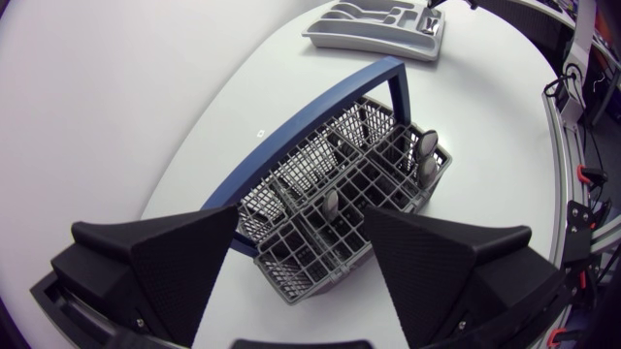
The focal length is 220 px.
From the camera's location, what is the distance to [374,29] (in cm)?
48.3

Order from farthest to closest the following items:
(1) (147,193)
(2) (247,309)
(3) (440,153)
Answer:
(1) (147,193), (2) (247,309), (3) (440,153)

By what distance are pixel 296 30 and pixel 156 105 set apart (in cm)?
51.7

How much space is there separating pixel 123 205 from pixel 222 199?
1.799ft

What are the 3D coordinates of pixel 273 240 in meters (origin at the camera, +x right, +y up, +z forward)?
(-0.028, -0.083, 0.210)

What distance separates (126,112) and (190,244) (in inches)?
21.97

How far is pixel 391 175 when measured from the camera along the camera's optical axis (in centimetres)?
20.8

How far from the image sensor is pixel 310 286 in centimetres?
17.7

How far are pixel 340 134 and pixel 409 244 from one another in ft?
0.633

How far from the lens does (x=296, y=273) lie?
7.32 inches

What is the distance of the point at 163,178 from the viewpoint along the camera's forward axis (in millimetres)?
531

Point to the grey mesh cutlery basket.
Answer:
(310, 271)

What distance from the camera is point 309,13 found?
0.739 meters

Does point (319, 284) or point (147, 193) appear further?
point (147, 193)

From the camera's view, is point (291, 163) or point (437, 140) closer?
point (437, 140)

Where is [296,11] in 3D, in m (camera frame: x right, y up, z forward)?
(-0.022, 0.664, 0.834)

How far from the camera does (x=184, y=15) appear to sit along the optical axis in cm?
46.6

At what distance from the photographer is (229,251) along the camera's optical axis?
1.154 ft
